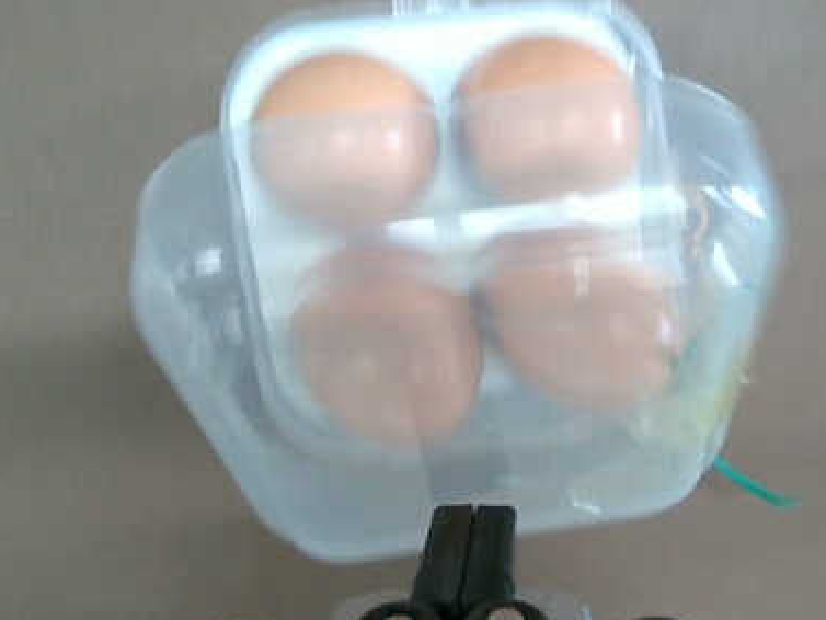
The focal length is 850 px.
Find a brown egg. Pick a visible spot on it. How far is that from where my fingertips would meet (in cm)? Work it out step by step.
Where the fingertips would meet: at (475, 556), depth ≈ 16.4 cm
Brown egg: at (349, 158), depth ≈ 18.3 cm
Ahead = object depth - fingertip depth = 18.3 - 16.4 = 1.9 cm
Right of the fingertips ≈ -2.8 cm
Down from the fingertips ≈ -7.9 cm
Straight-line distance = √(ahead² + right² + down²) = √(1.9² + (-2.8)² + (-7.9)²) = 8.6 cm
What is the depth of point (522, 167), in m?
0.188
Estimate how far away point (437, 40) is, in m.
0.196
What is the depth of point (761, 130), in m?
0.240
